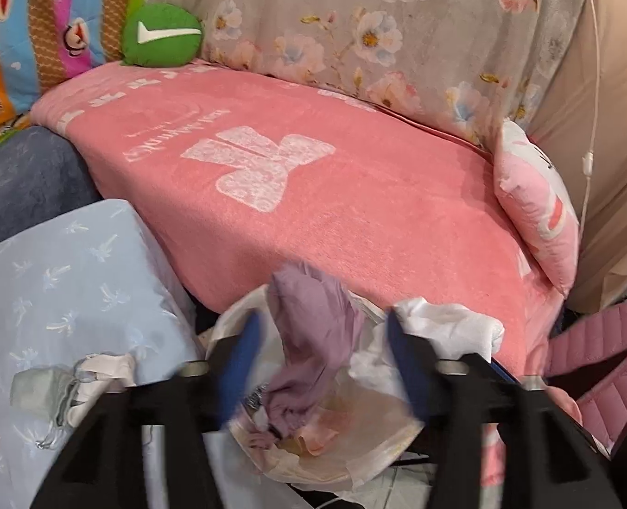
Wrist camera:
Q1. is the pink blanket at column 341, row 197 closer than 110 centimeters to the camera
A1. Yes.

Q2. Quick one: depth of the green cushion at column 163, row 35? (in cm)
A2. About 73.8 centimeters.

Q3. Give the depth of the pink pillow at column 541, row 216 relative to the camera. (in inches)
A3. About 17.9 inches.

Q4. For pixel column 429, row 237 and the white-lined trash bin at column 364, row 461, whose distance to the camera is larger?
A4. Pixel column 429, row 237.

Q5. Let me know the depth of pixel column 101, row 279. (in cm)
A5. About 30.5 centimeters.

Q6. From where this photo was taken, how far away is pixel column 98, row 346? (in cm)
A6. About 24.9 centimeters.

